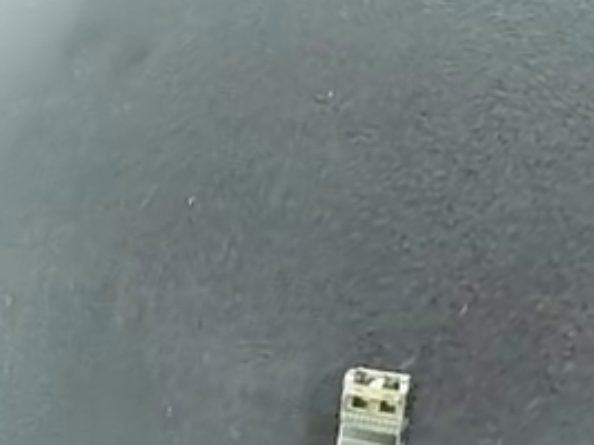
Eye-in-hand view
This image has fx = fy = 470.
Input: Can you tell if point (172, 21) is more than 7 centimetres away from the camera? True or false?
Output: True
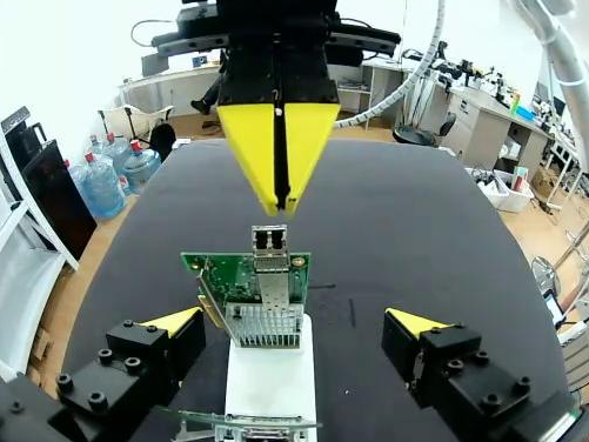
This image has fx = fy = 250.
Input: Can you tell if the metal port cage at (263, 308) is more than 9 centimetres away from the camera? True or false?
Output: True
